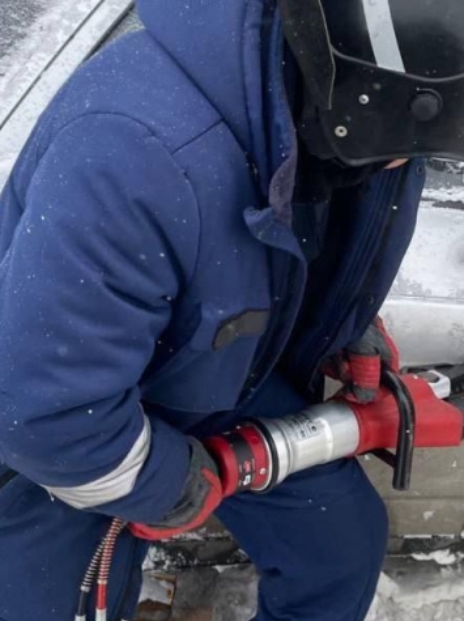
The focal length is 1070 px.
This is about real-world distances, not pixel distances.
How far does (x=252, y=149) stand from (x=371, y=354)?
592 mm

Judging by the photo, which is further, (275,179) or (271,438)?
(271,438)

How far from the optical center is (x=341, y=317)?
176 cm

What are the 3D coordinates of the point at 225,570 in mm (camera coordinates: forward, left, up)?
(2616, 13, -617)

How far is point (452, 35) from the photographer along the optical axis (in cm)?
133

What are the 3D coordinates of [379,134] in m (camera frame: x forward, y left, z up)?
(1.37, -0.19, 0.23)

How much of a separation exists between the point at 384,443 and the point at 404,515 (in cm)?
48

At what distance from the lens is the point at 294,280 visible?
1.55 meters

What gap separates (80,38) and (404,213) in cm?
90

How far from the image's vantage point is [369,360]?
1850mm

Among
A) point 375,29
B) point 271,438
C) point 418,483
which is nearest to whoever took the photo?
point 375,29

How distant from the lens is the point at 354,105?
1359 millimetres

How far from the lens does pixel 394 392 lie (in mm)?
1880

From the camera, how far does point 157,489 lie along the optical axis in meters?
1.55

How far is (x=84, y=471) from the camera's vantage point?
146 cm

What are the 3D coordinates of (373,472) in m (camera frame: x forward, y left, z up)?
(2.21, -0.29, -0.33)

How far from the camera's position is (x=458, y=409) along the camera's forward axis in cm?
196

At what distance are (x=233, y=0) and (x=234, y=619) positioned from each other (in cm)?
157

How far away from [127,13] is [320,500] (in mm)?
1095

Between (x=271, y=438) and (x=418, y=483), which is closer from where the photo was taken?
(x=271, y=438)

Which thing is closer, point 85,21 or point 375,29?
point 375,29

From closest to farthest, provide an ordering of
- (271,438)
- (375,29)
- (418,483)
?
(375,29) → (271,438) → (418,483)

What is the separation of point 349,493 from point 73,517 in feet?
1.69
